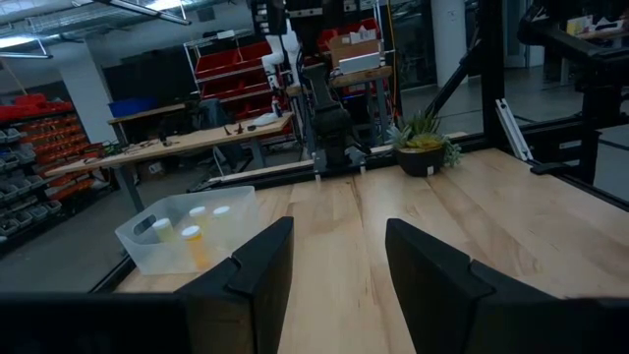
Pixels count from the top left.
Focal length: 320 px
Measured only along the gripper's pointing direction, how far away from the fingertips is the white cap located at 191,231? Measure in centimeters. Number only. 31.2
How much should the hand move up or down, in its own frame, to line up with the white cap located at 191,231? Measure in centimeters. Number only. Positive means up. -17.3
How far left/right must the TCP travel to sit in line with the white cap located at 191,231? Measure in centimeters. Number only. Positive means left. 19.5
